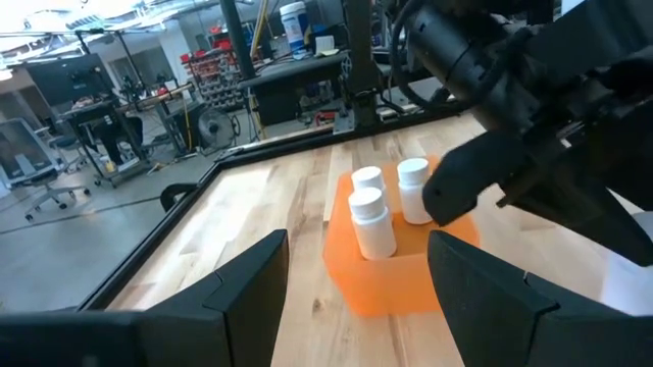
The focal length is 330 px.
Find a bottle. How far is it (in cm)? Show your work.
Pixel: (370, 213)
Edges: (354, 227), (390, 219)
Apparent size = √((390 − 354)² + (227 − 219)²) = 37 px
True size ≈ 3.9 cm
Distance = focal length × true size / apparent size = 330 × 3.9 / 37 = 34.8 cm
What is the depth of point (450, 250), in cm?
9.0
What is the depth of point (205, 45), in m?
4.065
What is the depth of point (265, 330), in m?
0.080
